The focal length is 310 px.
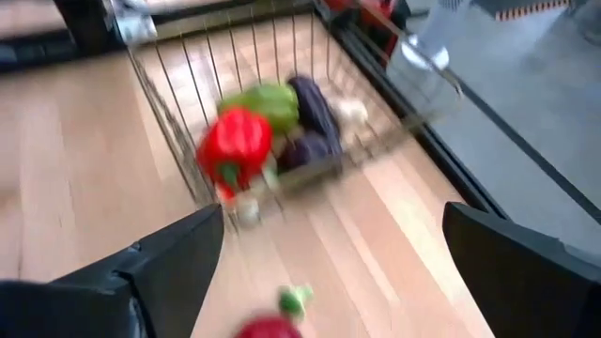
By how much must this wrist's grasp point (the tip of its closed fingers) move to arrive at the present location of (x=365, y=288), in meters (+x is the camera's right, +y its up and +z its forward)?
(0.059, -0.107, 0.212)

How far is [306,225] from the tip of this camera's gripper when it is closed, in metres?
0.248

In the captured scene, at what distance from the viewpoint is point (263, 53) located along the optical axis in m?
0.505

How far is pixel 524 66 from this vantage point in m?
1.948

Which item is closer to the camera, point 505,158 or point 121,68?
point 121,68

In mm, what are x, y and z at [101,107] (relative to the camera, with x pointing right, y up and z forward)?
(-273, 85, 417)

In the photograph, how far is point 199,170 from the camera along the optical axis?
13.72 inches

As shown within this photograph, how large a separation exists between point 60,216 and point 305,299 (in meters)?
0.281

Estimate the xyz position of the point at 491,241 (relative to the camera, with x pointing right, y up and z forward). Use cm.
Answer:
(5.2, -2.0, 8.3)

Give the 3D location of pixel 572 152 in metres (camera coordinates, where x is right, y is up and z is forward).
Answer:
(1.425, 0.088, 1.579)

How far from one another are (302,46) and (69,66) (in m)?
0.362

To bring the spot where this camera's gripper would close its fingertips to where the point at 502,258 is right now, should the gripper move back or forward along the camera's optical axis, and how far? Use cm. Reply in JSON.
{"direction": "back", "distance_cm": 3.0}

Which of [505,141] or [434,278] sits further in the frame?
[505,141]

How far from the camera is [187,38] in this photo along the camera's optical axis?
1.668 ft

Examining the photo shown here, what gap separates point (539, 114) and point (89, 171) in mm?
2132

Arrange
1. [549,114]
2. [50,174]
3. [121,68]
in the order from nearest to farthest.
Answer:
1. [50,174]
2. [121,68]
3. [549,114]

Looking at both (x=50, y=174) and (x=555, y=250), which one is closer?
(x=555, y=250)

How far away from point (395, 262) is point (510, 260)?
0.919 ft

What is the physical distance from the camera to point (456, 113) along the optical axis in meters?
1.674

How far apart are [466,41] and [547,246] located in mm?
2411

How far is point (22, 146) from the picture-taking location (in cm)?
37.2

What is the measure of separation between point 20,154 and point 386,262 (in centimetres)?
45.3

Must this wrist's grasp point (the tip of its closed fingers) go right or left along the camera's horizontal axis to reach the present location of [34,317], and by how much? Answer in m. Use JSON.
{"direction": "left", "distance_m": 0.046}

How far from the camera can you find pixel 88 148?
14.96 inches

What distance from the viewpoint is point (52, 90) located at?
1.391ft

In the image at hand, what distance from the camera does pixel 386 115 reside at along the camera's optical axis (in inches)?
17.78

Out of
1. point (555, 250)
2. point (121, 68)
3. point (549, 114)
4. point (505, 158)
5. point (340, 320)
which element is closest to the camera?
point (555, 250)
